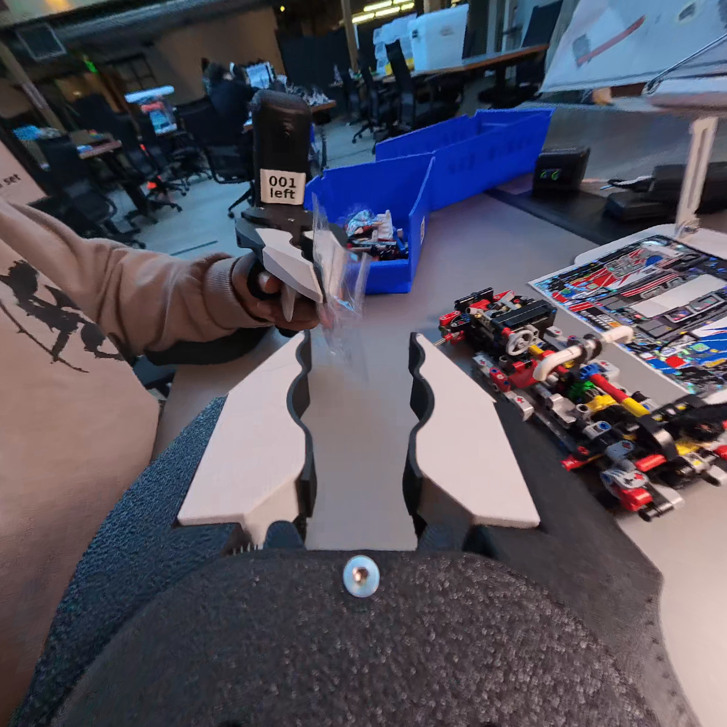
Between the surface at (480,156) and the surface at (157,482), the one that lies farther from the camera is the surface at (480,156).
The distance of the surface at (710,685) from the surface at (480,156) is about 26.8 in.
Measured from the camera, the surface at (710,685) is 5.4 in away.
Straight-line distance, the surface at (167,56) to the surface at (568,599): 304.0 in.
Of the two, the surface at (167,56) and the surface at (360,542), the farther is the surface at (167,56).
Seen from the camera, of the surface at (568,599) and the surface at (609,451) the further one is the surface at (609,451).
